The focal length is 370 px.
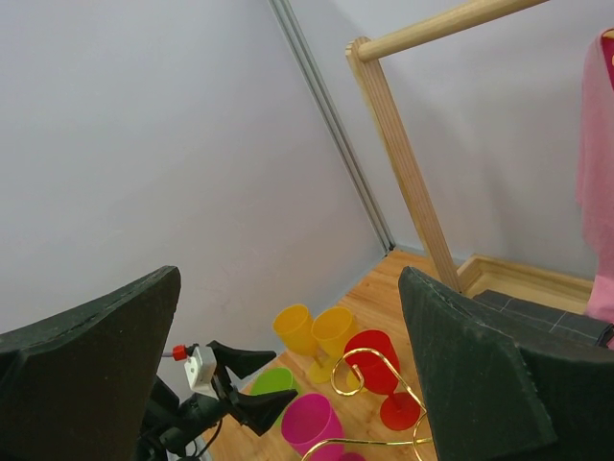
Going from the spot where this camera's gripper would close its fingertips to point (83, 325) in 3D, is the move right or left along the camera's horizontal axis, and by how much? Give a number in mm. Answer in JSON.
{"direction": "left", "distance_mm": 46}

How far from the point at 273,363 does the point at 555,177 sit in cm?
73.5

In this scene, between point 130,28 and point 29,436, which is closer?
point 29,436

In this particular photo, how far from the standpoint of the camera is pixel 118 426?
102mm

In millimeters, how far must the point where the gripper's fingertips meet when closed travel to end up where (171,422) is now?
516

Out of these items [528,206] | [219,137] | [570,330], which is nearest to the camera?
[570,330]

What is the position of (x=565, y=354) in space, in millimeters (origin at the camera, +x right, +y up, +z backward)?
(45, -22, -64)

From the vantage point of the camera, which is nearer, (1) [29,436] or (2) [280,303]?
(1) [29,436]

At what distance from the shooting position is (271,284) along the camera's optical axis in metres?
1.00

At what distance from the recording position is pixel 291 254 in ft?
3.34

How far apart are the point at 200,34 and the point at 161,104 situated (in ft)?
0.59

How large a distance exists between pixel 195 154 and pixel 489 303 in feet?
2.31

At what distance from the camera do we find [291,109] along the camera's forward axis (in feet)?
3.13

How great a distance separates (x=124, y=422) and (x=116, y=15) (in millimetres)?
842

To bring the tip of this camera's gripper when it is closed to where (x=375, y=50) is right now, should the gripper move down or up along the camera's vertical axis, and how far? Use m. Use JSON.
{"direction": "up", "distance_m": 0.284}

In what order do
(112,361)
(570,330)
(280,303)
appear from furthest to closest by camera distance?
(280,303) → (570,330) → (112,361)

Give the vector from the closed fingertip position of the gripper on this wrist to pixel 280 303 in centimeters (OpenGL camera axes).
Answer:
(-5.8, -18.5, -87.2)

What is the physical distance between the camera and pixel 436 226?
2.407 feet

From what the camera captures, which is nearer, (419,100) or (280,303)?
(419,100)

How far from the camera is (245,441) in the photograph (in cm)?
78.3

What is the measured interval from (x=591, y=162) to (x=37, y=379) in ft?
2.14

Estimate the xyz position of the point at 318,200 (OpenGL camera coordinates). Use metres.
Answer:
(0.038, 0.077, -1.037)

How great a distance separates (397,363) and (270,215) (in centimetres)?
49.5

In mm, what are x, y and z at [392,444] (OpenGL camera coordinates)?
(146, -357, -611)

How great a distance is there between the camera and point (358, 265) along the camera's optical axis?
45.22 inches

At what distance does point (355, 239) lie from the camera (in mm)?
1127

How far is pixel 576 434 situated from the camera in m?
0.06
